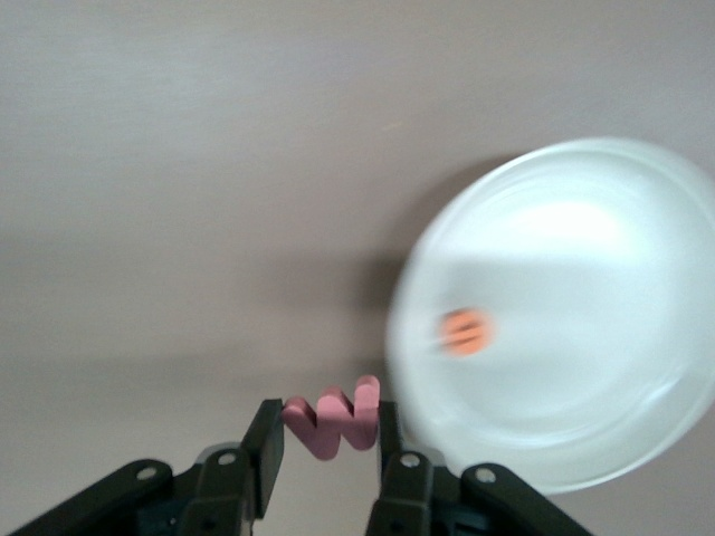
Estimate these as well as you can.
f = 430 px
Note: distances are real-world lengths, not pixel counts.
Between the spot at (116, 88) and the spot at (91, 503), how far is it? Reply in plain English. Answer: roughly 19 cm
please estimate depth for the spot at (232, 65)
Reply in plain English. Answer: 21 cm or so.
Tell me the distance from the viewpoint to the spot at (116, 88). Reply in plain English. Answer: Estimated at 21 cm.
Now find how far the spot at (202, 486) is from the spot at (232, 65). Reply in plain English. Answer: I'd say 19 cm.
